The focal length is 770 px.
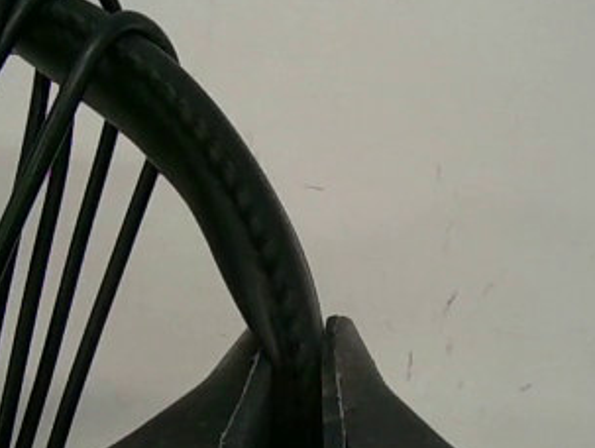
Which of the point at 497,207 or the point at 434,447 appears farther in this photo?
the point at 497,207

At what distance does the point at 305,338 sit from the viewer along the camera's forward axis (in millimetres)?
115

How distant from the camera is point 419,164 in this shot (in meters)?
0.45

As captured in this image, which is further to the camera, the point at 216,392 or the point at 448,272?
the point at 448,272

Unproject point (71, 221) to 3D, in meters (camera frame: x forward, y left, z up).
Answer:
(0.404, 0.116, 0.001)

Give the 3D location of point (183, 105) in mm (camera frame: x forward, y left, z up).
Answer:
(120, 17, 18)

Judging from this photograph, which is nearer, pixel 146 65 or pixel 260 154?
pixel 146 65

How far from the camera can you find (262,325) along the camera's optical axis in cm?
11.6

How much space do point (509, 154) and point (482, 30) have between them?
93mm

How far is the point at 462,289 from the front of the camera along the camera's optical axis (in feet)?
1.37

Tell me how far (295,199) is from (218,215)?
309 mm

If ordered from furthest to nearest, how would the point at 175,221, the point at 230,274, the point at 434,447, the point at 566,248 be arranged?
the point at 566,248, the point at 175,221, the point at 230,274, the point at 434,447

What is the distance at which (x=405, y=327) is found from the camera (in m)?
0.40

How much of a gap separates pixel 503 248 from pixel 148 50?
34.4 cm

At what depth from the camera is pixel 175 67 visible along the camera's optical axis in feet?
0.40

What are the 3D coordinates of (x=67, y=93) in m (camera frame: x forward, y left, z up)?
(0.121, 0.035, 0.020)

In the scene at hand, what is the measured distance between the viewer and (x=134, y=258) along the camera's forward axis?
39.9cm

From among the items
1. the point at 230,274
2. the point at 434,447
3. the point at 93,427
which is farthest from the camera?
the point at 93,427

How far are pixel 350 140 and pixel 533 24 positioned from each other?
16.4 cm

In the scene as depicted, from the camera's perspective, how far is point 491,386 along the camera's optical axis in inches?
15.60

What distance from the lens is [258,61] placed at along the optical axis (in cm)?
46.3

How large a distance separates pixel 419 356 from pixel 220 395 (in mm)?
303

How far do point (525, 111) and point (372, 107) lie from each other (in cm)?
9.9
